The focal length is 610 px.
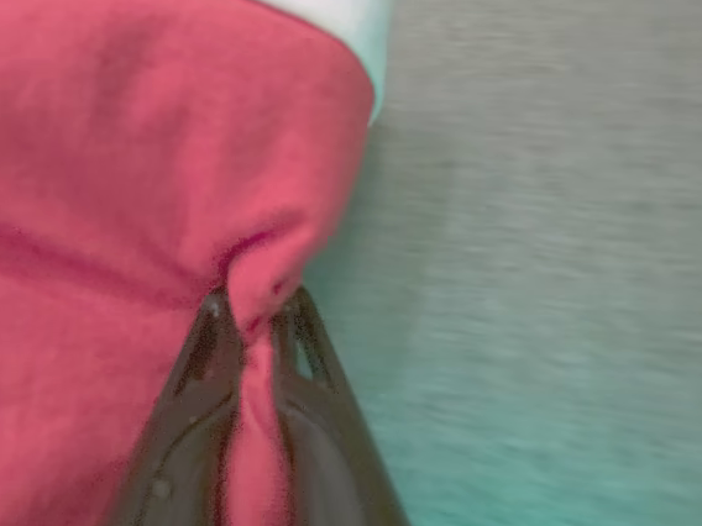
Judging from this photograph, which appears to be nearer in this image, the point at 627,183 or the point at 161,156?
the point at 161,156

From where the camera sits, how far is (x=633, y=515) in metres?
0.10

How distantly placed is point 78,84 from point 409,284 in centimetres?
6.8

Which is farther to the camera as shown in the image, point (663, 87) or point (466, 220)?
point (663, 87)

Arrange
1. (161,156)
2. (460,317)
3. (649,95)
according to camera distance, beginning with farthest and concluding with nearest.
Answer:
(649,95)
(460,317)
(161,156)

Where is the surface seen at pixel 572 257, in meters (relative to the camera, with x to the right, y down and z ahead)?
(0.041, -0.001, 0.123)

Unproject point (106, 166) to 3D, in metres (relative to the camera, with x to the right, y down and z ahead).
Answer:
(-0.039, -0.016, 0.093)

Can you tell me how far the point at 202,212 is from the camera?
0.10 metres

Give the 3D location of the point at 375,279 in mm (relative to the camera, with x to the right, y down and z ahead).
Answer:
(4, 3, 118)

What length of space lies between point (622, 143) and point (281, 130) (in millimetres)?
80

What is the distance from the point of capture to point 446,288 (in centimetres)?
11.8

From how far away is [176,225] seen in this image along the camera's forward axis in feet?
0.32

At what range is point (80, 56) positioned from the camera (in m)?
0.09

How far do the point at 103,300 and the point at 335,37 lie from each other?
0.193 ft

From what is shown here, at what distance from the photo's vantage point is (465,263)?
0.398 feet

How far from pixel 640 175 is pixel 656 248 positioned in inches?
0.69

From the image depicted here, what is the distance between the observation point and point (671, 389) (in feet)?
0.37

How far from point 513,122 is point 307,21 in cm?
5.8

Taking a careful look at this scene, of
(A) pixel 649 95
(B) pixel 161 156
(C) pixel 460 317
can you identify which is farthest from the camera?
(A) pixel 649 95

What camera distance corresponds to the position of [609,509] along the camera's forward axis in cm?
10.2

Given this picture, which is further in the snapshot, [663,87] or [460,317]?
[663,87]

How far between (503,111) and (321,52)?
57 mm

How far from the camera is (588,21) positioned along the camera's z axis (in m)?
0.16
